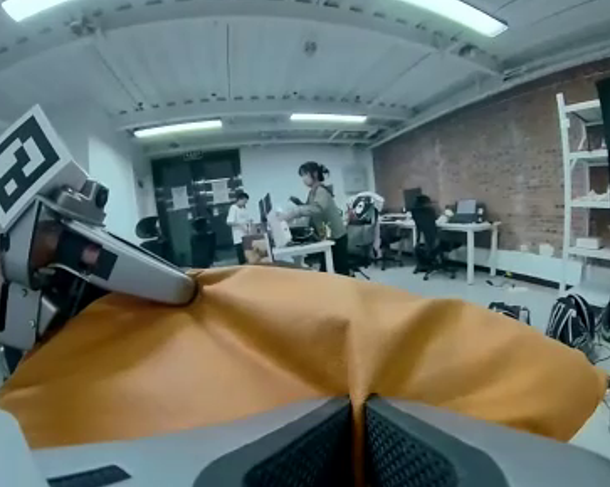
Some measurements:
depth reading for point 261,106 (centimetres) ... 367
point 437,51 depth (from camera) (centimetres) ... 207
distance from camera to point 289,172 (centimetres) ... 511
